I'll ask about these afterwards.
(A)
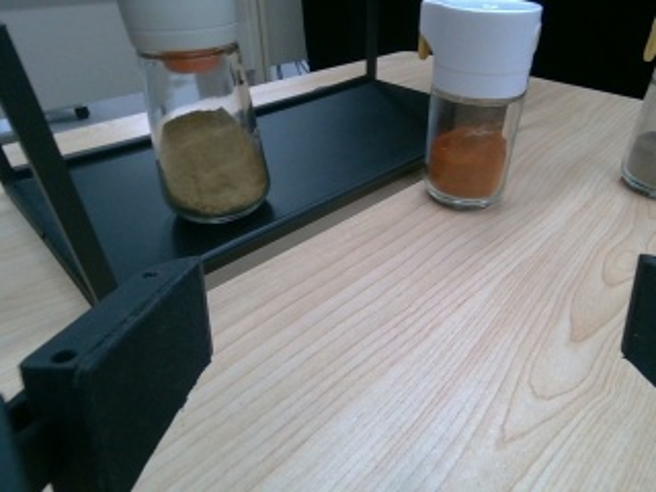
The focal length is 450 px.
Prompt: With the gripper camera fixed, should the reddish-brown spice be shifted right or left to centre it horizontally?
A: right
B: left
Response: B

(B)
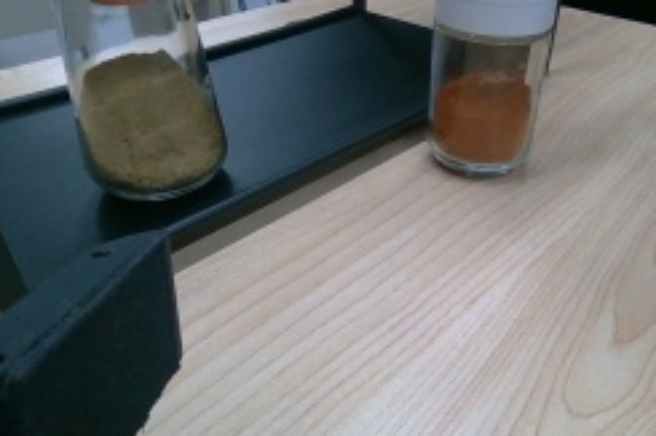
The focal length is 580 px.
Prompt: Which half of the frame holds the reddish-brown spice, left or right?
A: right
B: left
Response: A

